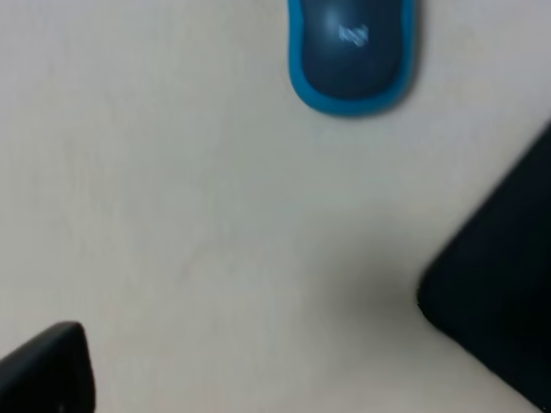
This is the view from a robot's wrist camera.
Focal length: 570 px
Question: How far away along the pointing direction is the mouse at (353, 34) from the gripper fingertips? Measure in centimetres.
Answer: About 14.5cm along the axis.

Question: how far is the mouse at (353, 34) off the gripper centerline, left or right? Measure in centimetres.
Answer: Just about 1.7cm to the right.

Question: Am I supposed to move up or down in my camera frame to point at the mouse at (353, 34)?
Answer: Go up to aim at the mouse at (353, 34).

